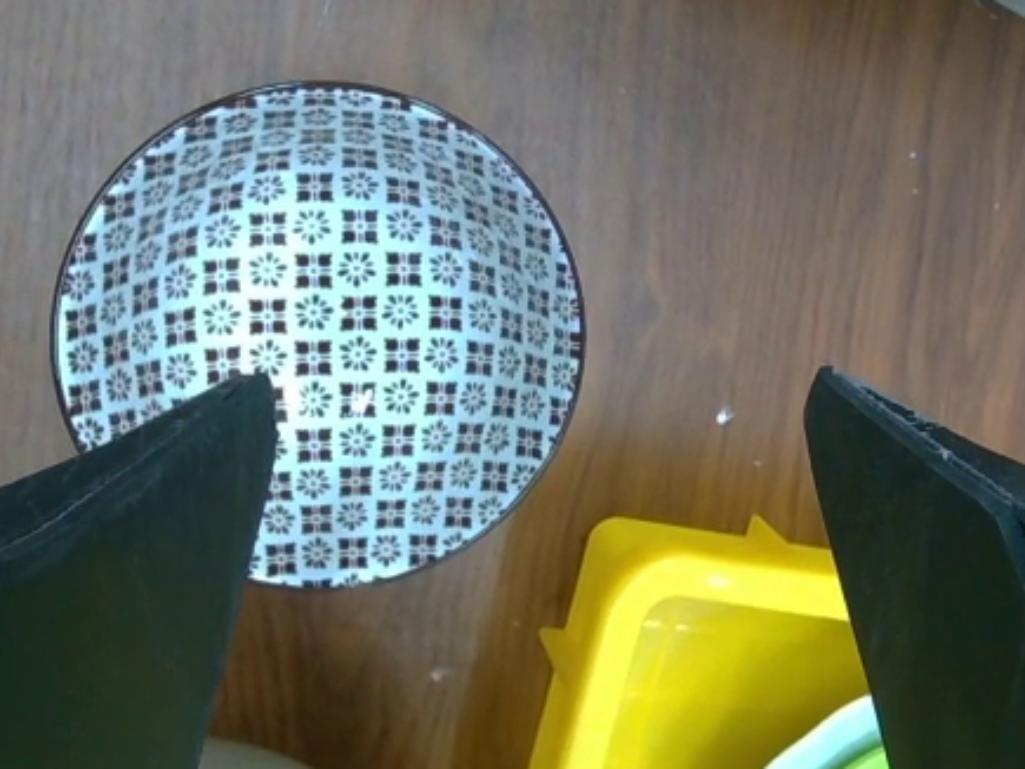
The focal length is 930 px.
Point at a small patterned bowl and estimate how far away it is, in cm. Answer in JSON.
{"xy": [335, 241], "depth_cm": 25.3}
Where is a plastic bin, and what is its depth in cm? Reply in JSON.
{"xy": [703, 649], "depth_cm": 30.6}
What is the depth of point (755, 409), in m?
0.301
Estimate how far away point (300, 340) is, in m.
0.255
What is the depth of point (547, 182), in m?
0.275
